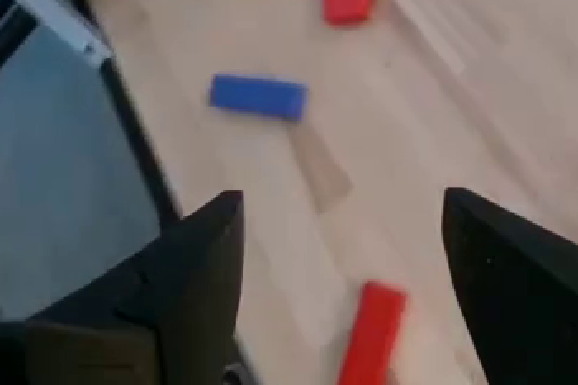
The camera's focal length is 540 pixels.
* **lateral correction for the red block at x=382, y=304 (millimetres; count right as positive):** 38
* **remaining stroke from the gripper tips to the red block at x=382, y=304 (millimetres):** 163
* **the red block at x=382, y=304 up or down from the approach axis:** down
